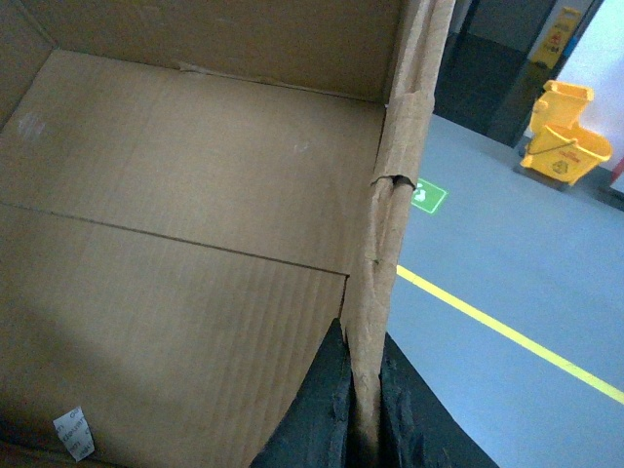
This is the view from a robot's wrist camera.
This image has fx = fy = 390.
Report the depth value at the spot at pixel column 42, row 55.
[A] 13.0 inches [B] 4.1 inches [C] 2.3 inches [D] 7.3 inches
A
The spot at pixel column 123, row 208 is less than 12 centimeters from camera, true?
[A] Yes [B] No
B
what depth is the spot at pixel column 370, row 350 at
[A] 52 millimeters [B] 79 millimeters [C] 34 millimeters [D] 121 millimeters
B
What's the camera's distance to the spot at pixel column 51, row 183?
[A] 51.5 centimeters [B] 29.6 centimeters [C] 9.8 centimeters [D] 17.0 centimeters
B
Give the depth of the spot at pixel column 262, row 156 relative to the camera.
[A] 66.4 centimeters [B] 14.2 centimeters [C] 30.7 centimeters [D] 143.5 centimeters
C
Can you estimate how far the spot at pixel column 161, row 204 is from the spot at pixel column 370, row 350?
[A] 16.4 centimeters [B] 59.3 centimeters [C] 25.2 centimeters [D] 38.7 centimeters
C
